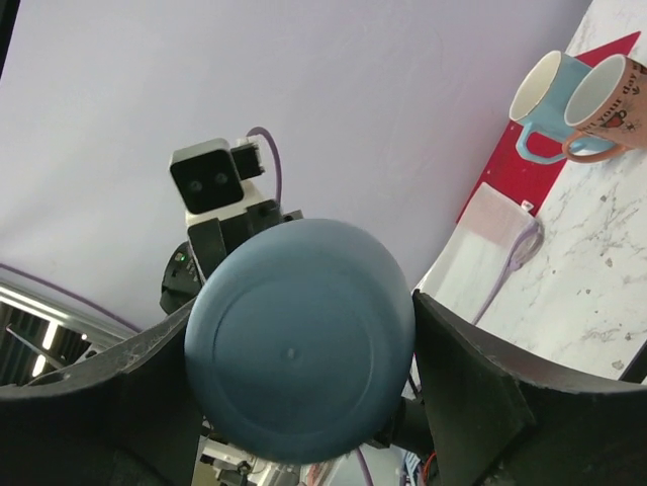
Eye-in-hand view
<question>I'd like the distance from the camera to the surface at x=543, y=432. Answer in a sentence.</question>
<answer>The surface at x=543, y=432 sits about 61 mm away.</answer>
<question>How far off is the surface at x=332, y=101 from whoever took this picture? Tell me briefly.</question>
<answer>Close to 743 mm.</answer>
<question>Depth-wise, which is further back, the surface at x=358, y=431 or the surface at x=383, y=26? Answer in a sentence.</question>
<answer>The surface at x=383, y=26 lies farther out.</answer>
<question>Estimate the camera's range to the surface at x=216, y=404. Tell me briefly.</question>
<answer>Approximately 98 mm.</answer>
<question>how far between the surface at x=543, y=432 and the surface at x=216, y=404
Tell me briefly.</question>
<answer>Just about 72 mm.</answer>
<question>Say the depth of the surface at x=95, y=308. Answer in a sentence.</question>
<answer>It's 843 mm away.</answer>
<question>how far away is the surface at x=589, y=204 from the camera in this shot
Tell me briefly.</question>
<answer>Approximately 443 mm.</answer>
